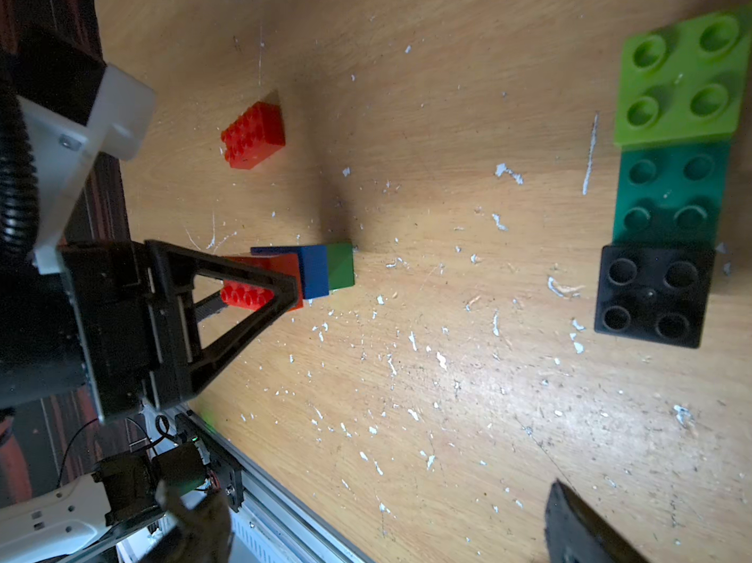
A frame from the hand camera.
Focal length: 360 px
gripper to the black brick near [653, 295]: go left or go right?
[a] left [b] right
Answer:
b
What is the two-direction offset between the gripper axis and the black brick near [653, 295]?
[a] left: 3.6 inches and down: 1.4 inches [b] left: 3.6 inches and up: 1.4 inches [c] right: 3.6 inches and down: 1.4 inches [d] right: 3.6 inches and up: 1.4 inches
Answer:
d
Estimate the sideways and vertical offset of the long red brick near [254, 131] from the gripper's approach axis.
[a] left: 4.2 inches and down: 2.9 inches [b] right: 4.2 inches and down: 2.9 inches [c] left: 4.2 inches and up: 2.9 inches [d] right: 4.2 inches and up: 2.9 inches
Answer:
c
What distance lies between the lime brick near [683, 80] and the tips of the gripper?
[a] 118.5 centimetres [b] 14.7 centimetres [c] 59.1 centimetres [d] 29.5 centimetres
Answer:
b
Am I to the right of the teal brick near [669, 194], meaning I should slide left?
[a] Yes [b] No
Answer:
b
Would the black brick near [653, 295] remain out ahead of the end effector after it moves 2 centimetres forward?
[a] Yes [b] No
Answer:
a
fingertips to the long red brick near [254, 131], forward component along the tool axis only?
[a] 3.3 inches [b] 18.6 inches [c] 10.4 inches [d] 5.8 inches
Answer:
c
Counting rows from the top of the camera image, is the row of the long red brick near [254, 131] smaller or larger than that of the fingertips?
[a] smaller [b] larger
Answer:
a
